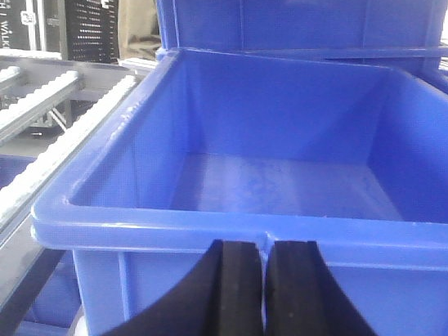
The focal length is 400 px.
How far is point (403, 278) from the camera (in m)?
0.213
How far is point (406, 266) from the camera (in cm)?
20.0
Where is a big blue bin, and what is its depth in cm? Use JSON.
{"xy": [358, 159], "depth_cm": 66.1}
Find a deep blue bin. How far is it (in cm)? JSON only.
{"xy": [391, 30], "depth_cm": 62.4}
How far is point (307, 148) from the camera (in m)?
0.653
